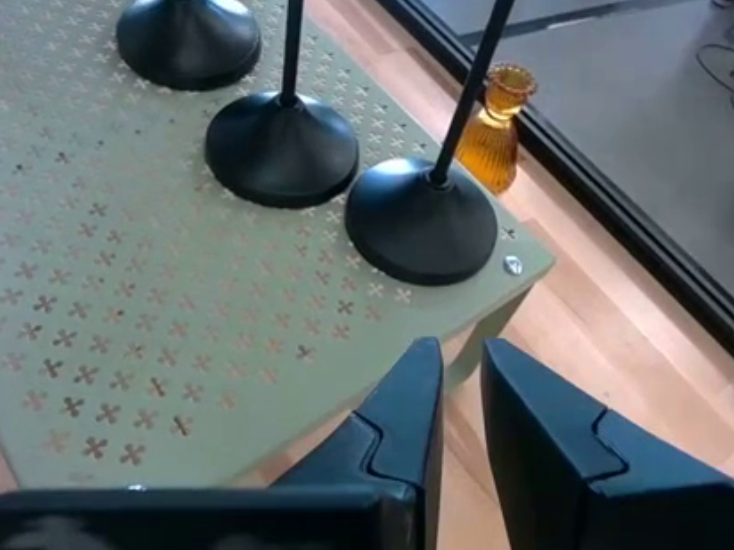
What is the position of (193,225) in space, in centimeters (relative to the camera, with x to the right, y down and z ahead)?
(-7.0, -2.0, 24.2)

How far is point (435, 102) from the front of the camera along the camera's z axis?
53.9 cm

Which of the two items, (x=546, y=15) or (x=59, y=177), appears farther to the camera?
(x=546, y=15)

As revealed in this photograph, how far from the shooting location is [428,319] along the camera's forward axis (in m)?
0.235

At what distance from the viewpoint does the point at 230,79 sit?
0.955 ft

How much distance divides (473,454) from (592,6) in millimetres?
2841

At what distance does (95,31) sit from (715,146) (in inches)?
95.01

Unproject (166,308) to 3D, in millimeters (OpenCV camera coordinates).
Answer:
(-73, 12, 219)

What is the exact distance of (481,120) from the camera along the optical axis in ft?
1.508

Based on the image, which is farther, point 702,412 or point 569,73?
point 569,73

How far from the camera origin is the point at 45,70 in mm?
278

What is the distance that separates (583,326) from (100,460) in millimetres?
336

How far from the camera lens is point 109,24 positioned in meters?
0.304

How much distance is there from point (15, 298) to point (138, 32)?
14.5cm

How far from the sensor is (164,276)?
22.6cm

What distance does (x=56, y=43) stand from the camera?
0.289 m

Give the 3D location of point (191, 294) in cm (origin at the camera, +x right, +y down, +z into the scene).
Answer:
(-6.5, 0.7, 22.4)

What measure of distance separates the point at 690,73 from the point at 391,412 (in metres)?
2.893

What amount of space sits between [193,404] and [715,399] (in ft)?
1.219

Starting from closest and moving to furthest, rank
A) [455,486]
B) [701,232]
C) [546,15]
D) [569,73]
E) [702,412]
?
[455,486] → [702,412] → [701,232] → [569,73] → [546,15]

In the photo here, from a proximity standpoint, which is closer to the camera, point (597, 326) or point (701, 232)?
point (597, 326)

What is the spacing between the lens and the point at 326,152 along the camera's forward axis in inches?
10.12

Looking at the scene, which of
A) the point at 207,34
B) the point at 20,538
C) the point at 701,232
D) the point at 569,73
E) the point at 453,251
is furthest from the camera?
the point at 569,73
